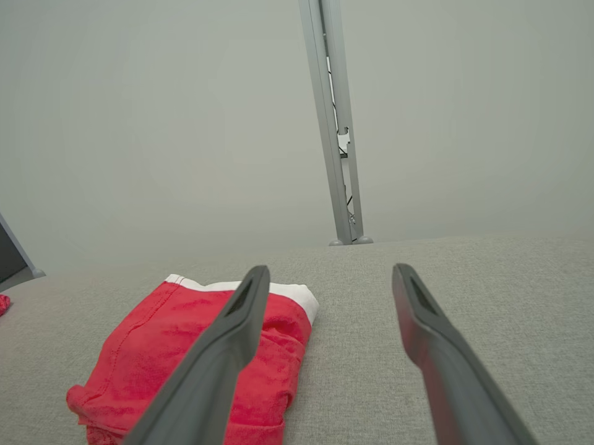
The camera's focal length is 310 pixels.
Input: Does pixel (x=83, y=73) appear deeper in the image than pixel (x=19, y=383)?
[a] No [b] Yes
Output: b
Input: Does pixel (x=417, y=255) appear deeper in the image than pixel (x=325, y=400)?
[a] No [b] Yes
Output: b
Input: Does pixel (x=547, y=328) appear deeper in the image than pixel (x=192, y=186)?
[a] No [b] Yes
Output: a
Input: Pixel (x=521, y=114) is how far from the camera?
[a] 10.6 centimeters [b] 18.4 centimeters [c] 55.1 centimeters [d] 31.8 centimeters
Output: c
